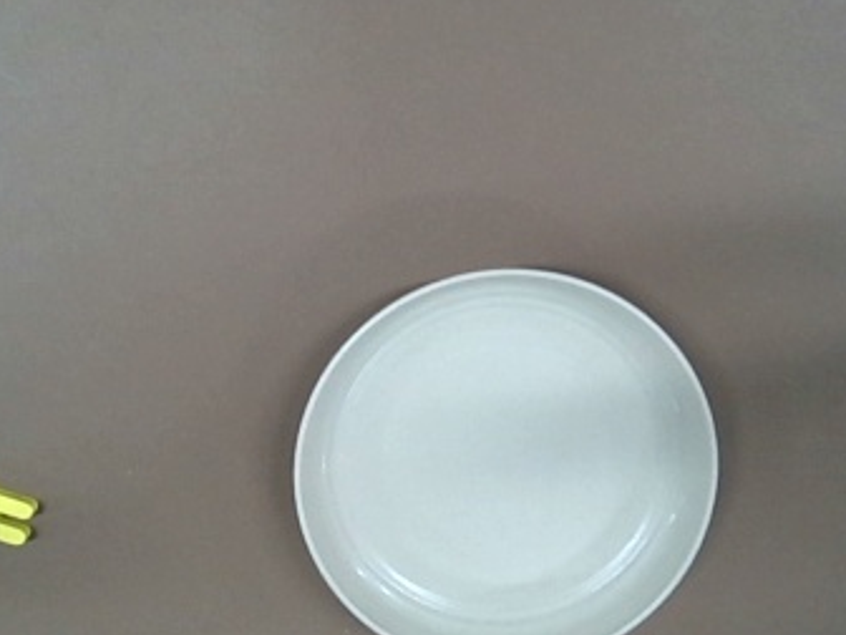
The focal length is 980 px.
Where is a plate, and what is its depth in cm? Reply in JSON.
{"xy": [507, 439], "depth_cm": 47.1}
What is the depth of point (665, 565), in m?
0.47
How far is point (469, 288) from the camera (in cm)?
44.7
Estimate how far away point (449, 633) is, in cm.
48.0
